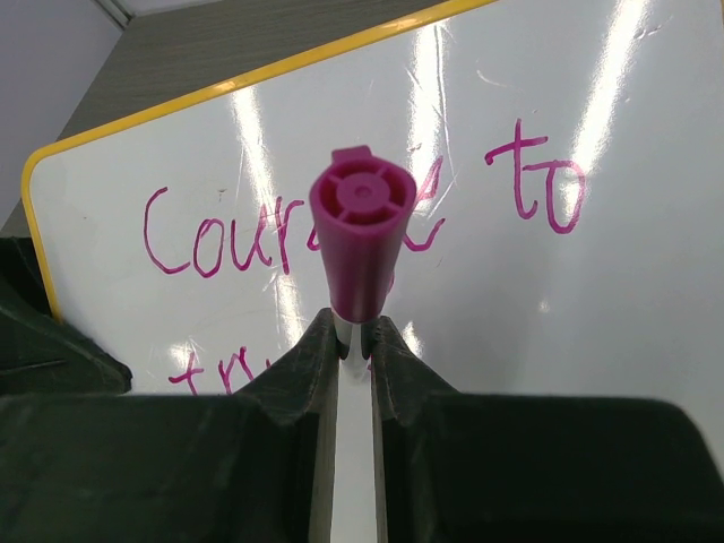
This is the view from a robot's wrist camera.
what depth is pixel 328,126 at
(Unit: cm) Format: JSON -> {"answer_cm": 19.3}
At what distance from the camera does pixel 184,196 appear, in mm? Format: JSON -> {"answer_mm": 223}
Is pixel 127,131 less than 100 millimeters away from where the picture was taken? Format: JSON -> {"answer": false}
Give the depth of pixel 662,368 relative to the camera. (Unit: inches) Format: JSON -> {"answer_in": 6.5}
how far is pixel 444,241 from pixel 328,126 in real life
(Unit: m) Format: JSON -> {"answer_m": 0.071}
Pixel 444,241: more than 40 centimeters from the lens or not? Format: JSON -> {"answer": false}
